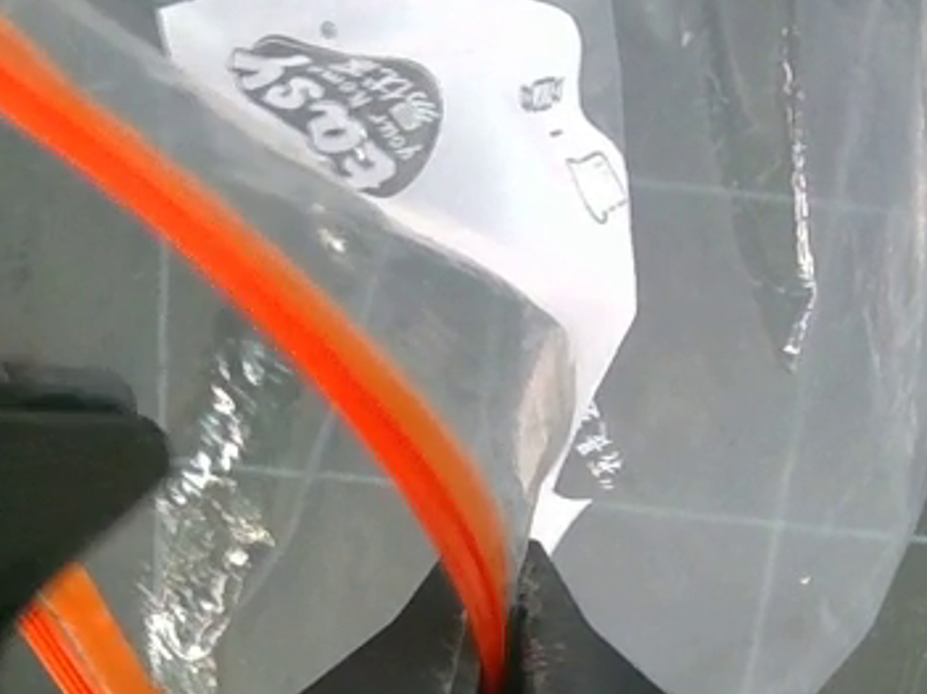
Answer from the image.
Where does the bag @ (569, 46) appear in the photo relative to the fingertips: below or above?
Above

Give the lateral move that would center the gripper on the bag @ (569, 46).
Right: 1.9 cm

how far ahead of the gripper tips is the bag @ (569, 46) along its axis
Approximately 20.6 cm

